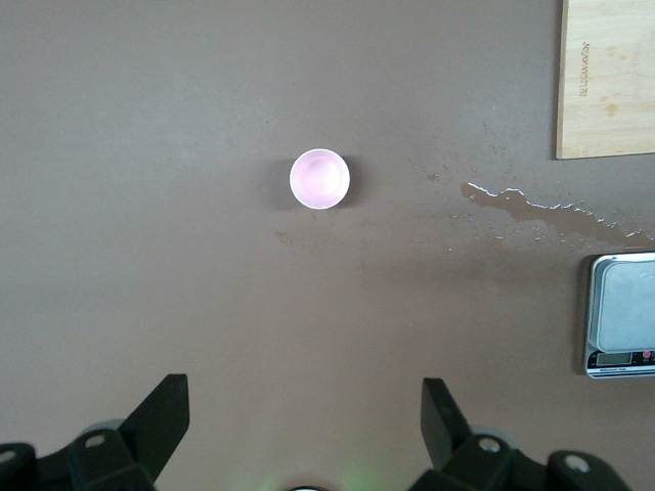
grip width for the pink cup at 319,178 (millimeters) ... 83
